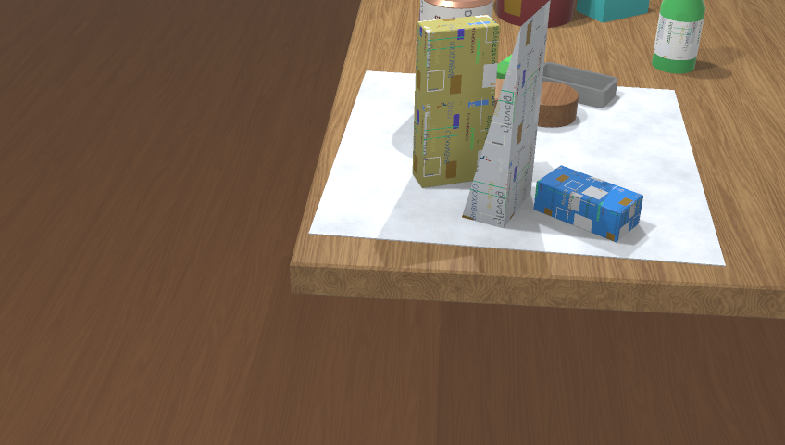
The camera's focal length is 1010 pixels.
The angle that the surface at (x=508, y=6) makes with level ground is 87°.
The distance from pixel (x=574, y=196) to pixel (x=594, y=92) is 23 centimetres.
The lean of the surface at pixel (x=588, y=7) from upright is 0°.
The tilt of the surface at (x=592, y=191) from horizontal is 0°.
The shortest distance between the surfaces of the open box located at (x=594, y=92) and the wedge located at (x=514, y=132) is 19 centimetres.
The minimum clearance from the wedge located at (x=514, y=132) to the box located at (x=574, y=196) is 1 centimetre.
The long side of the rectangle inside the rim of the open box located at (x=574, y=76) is 7 centimetres.
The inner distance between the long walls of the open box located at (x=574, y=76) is 3 centimetres.
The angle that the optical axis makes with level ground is 31°.
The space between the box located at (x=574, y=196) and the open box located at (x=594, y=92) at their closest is 18 centimetres.
